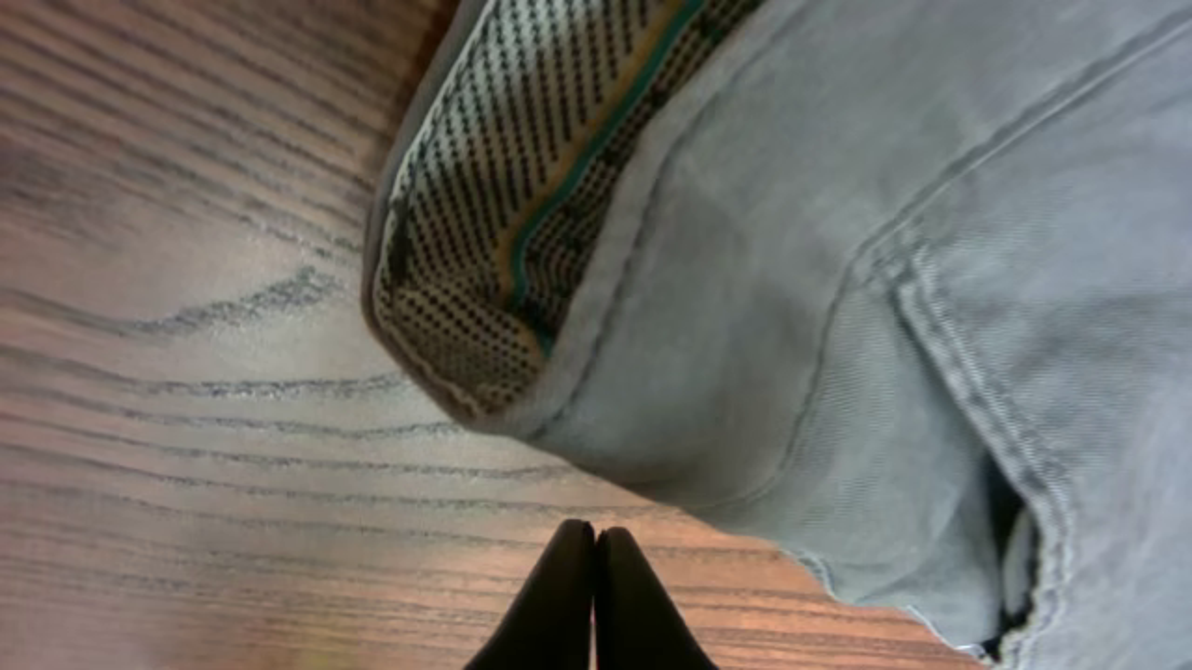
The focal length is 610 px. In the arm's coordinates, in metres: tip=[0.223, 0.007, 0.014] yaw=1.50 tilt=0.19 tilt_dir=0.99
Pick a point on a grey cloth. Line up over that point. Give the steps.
Grey cloth: pixel (880, 326)
Where the gripper would land: (572, 440)
Gap right in the image: about 0.050 m
Gap up in the image: about 0.028 m
Image right, in the arm's axes = (cos(yaw), sin(yaw)) = (cos(1.50), sin(1.50)) = (0.071, 0.997)
Image up, in the arm's axes = (-sin(yaw), cos(yaw)) = (-0.997, 0.071)
Move = gap right * image right + gap up * image up = 0.050 * (0.071, 0.997) + 0.028 * (-0.997, 0.071) = (-0.024, 0.052) m
Target = tip + move = (0.223, 0.007) + (-0.024, 0.052) = (0.199, 0.059) m
Distance to move = sqrt((-0.024)^2 + 0.052^2) = 0.057 m
Already lined up (within 0.02 m)? 0.057 >= 0.02, so no
